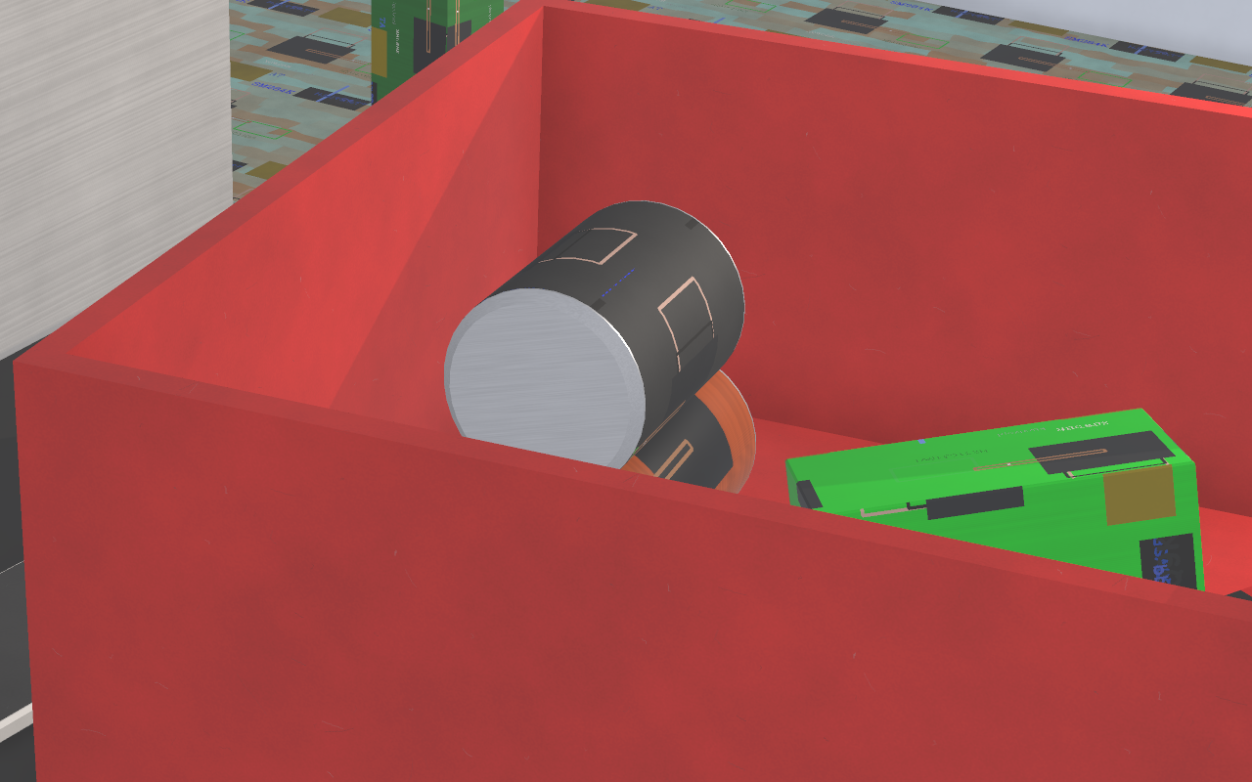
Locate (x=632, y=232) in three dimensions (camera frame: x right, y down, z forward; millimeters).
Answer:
(2, -56, 1061)

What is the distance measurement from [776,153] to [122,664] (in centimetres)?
40.0

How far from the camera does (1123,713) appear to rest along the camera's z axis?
812mm

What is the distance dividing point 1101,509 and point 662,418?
154 mm

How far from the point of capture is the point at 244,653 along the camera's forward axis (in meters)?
0.916

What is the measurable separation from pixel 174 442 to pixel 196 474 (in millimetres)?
12

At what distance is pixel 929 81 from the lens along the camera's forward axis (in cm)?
118.1

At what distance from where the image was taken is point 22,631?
3.535ft

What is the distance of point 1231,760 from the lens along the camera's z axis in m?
0.806

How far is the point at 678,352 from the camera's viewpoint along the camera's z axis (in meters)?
1.032

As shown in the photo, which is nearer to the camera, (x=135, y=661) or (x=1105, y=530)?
(x=135, y=661)

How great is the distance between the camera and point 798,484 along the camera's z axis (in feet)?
3.469

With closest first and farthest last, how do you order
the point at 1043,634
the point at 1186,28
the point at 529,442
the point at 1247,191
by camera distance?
the point at 1043,634
the point at 529,442
the point at 1247,191
the point at 1186,28

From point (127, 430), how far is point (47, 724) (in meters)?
0.117

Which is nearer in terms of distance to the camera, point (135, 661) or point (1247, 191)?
point (135, 661)

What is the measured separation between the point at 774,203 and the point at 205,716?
0.394 m

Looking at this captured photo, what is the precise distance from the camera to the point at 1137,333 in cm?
119.1

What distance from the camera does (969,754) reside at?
0.835 m

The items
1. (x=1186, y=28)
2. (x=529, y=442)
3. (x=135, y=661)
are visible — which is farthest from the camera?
(x=1186, y=28)

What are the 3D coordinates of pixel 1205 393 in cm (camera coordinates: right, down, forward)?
(23.0, 0.1, 119.1)

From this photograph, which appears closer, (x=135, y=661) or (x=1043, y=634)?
(x=1043, y=634)

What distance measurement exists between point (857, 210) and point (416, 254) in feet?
0.610

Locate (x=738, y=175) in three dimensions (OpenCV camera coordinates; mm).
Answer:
(46, -88, 1228)
